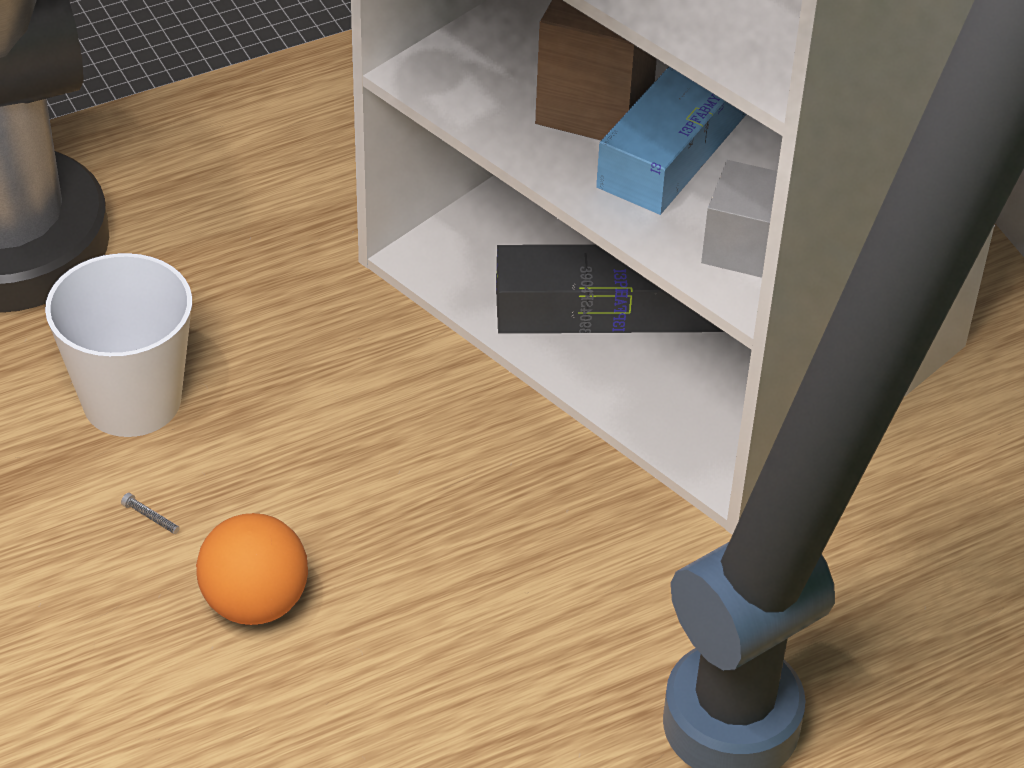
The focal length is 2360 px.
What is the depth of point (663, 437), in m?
1.526
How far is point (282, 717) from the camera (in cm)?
138.0
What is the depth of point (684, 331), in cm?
159.0
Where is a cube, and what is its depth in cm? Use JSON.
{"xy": [739, 219], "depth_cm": 136.8}
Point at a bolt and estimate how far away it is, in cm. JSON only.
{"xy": [149, 513], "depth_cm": 147.4}
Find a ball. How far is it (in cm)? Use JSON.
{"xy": [252, 568], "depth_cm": 137.9}
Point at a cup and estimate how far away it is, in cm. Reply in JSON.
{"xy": [123, 321], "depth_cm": 154.2}
